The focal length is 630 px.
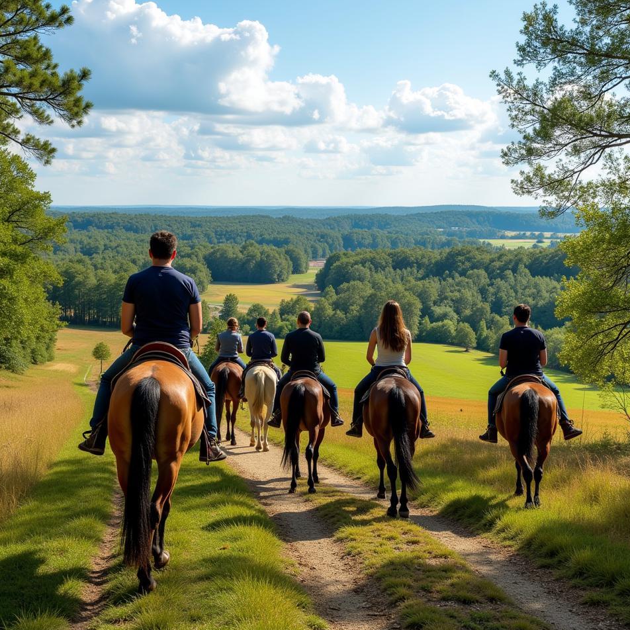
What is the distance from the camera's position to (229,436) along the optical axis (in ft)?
57.7

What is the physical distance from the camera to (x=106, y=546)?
7601 millimetres

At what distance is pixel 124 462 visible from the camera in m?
6.11

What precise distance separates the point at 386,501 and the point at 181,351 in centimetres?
507

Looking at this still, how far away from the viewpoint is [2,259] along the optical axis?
1185 inches

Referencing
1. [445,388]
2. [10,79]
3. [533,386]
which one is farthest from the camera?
[445,388]

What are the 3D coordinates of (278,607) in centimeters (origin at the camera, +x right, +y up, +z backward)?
(-31, -252, -541)

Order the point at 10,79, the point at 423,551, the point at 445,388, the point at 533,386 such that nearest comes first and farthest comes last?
the point at 423,551 → the point at 533,386 → the point at 10,79 → the point at 445,388

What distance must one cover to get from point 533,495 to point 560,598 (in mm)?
3616

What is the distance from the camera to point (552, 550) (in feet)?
24.4

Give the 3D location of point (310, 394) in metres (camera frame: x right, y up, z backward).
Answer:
(-0.09, -1.40, -11.05)

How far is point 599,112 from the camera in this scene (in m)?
17.1

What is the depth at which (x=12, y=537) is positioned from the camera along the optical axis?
7.20 m

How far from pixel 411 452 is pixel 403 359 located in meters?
1.56

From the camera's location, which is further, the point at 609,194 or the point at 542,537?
the point at 609,194

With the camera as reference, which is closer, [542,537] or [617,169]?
[542,537]

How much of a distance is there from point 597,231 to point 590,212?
37.9 inches

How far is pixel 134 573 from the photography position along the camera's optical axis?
639 cm

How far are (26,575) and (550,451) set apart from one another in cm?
1253

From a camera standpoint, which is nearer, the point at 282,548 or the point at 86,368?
the point at 282,548

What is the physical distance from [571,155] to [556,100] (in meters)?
1.65

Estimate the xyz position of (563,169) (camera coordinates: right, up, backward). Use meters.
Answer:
(7.34, 4.29, -18.38)

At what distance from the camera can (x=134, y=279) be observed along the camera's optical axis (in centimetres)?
684
